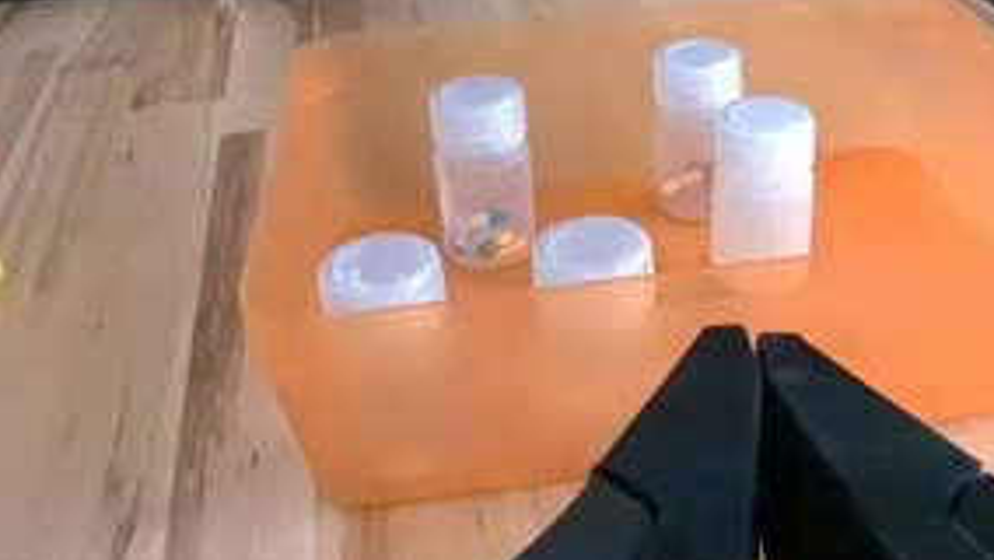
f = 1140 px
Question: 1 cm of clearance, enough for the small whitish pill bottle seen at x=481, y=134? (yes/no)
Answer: No

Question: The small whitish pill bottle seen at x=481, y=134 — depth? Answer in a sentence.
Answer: That's 36.5 cm.

